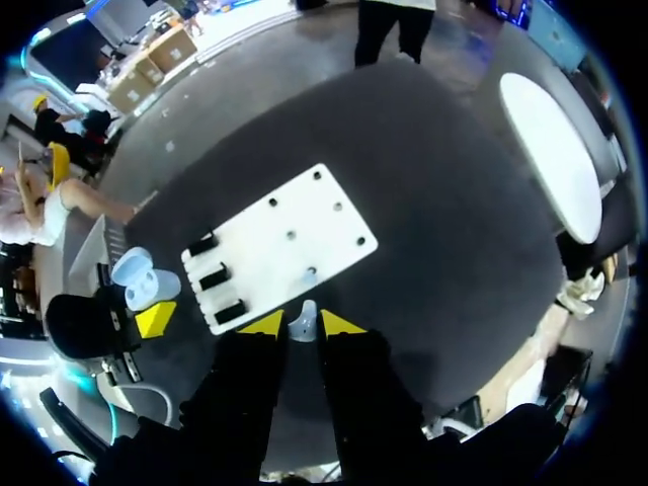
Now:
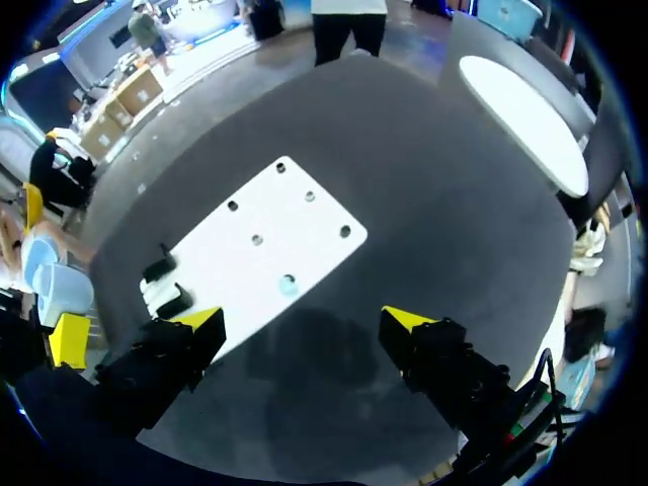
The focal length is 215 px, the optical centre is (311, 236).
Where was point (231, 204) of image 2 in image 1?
[272, 200]
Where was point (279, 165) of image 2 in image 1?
[316, 173]
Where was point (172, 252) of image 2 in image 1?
[215, 232]
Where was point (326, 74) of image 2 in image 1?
[366, 81]
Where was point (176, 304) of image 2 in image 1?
[217, 277]
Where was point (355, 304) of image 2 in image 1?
[358, 297]
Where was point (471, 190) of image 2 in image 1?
[472, 223]
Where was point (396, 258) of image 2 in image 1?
[395, 268]
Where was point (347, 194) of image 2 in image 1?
[368, 209]
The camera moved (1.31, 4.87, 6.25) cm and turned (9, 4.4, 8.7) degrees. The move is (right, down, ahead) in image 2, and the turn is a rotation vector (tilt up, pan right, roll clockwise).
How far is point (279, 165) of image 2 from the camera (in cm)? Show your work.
Match in image 1: (316, 173)
Lens distortion: small
Without the rotation = (316, 173) rotated by (-9, -4.4, -8.7) degrees = (293, 209)
Parallax in y = 209 − 165 = 44 px
Pixels from centre = 209 − 236 = -27 px
Depth = (focal length × move down − pixels from centre × move ahead) / parallax = (215 × 4.87 − (-27) × 6.25) / 44 = (1047.05 − (-168.75)) / 44 = 1215.8 / 44 = 27.6 cm
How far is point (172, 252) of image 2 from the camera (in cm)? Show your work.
Match in image 1: (215, 232)
Lens distortion: too large to triangulate
Depth by eye ≈ 25.5 cm
